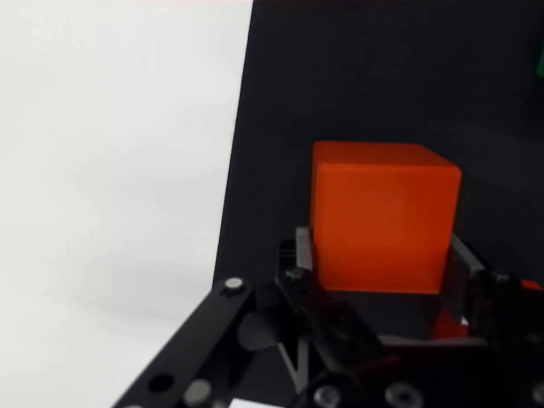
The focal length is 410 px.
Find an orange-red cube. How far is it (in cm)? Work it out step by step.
Position in the image: (387, 221)
Opposite edges: (311, 214), (453, 221)
Span in pixels = √((453 - 311)² + (221 - 214)²) = 142 px
Real span ≈ 5.3 cm
Distance = focal length · real span / span in pixels = 410 · 5.3 / 142 = 15.3 cm
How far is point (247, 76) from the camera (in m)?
0.218
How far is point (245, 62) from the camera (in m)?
0.216
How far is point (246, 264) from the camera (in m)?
0.263
